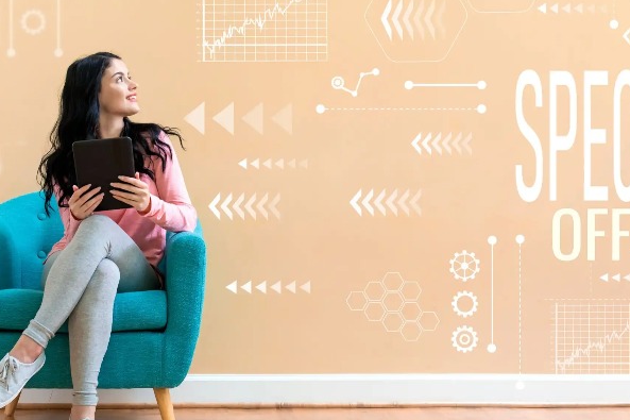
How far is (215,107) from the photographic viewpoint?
9.85 ft

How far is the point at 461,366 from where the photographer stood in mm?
3013

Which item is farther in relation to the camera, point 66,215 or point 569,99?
point 569,99

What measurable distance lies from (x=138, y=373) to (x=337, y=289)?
35.3 inches

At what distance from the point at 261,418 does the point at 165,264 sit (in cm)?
61

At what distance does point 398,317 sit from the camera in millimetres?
3012

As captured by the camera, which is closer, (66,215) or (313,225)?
(66,215)

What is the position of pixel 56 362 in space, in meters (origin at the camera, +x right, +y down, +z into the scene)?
(-0.68, 0.40, 2.30)

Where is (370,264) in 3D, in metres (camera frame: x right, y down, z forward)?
(0.19, 0.19, 3.02)

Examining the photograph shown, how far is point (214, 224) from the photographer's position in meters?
3.00

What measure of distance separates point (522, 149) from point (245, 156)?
959mm

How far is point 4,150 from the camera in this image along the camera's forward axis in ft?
9.80

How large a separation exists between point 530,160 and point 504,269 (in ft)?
1.29

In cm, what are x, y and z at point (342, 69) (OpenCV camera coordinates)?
(10, -48, 301)

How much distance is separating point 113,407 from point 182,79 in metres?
1.13

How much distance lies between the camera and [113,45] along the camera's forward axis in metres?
2.99

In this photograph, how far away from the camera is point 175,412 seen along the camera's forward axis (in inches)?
113

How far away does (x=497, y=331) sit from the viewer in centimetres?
302

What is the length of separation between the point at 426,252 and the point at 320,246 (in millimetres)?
370

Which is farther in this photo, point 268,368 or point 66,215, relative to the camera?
point 268,368

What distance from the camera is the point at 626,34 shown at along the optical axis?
120 inches
